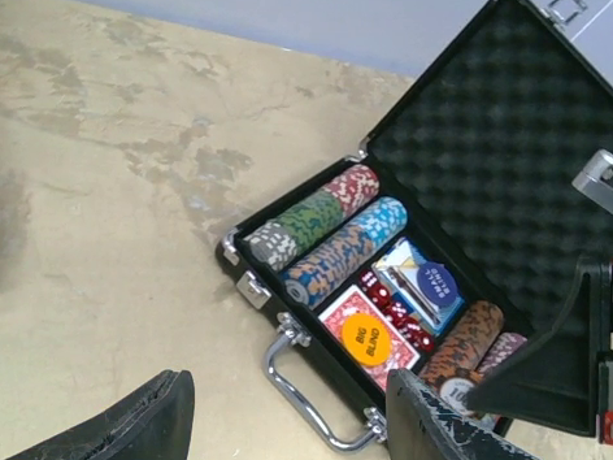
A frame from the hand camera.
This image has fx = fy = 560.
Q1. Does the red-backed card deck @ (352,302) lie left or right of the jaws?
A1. Easy: right.

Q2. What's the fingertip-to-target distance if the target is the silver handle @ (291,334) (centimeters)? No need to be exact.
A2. 30 centimeters, roughly.

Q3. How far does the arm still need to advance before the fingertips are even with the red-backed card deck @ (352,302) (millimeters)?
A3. Still 247 millimeters.

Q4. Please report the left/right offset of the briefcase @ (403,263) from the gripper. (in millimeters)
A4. 92 millimeters right, more or less.

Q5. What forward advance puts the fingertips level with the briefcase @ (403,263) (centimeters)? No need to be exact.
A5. Approximately 31 centimeters.

